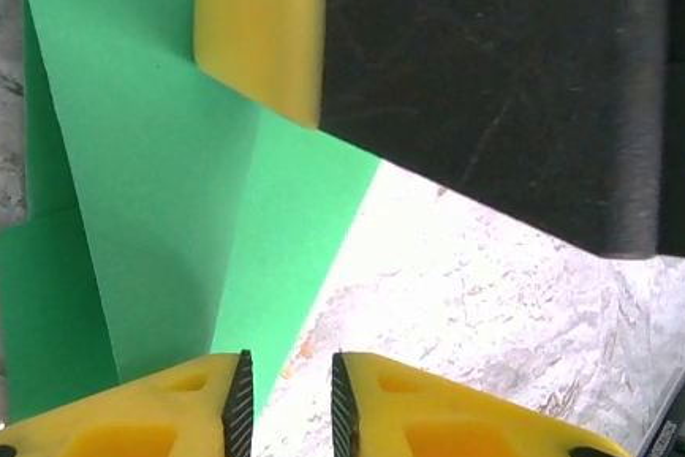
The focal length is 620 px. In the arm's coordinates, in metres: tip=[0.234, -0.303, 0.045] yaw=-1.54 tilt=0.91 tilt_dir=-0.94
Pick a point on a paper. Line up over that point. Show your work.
Paper: pixel (166, 136)
Where the gripper would land: (194, 353)
Gap right in the image ≈ -0.009 m
Gap up in the image ≈ 0.037 m
Image right, in the arm's axes = (cos(yaw), sin(yaw)) = (cos(-1.54), sin(-1.54)) = (0.031, -1.000)
Image up, in the arm's axes = (-sin(yaw), cos(yaw)) = (1.000, 0.031)
Move = gap right × image right + gap up × image up = -0.009 × (0.031, -1.000) + 0.037 × (1.000, 0.031) = (0.037, 0.010) m
Target = tip + move = (0.234, -0.303) + (0.037, 0.010) = (0.271, -0.293) m
Distance to move = √(0.037² + 0.010²) = 0.038 m
Lined up to begin with (within 0.02 m)? 0.038 ≥ 0.02, so no
